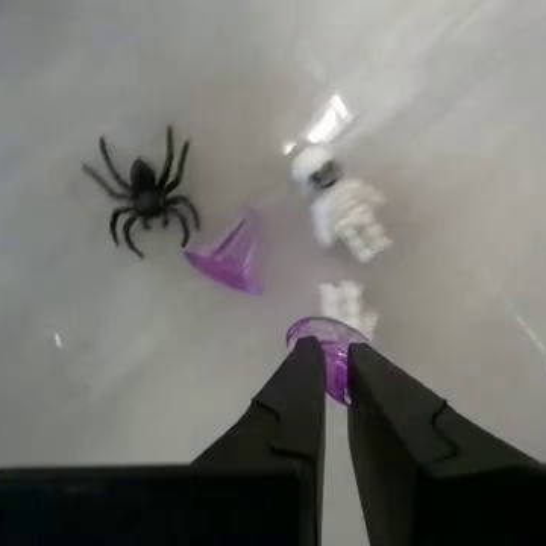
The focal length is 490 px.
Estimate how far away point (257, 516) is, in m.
0.04
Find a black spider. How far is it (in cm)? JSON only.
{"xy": [146, 197], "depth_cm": 12.9}
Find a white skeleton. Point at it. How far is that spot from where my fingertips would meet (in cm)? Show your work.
Where the fingertips would meet: at (336, 364), depth ≈ 11.0 cm
White skeleton: at (345, 203), depth ≈ 13.4 cm
Forward = object depth - fingertip depth = 13.4 - 11.0 = 2.4 cm
Right of the fingertips ≈ 0.5 cm
Down from the fingertips ≈ -3.9 cm
Total distance = sqrt(forward^2 + right^2 + down^2) = sqrt(2.4^2 + 0.5^2 + (-3.9)^2) = 4.6 cm
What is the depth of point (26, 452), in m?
0.15
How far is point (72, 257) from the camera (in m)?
0.13
